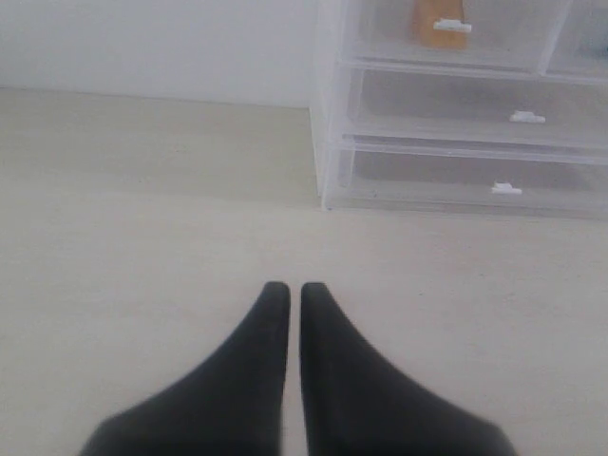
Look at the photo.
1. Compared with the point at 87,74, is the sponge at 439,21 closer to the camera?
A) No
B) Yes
B
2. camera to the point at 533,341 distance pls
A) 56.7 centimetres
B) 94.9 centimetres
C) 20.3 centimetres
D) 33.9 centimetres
D
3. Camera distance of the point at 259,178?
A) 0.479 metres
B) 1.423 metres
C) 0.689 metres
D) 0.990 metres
A
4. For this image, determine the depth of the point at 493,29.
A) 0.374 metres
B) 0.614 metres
A
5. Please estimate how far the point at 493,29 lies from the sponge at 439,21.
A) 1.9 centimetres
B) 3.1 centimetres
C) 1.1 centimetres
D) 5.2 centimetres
D
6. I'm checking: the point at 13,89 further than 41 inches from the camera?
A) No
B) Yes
A
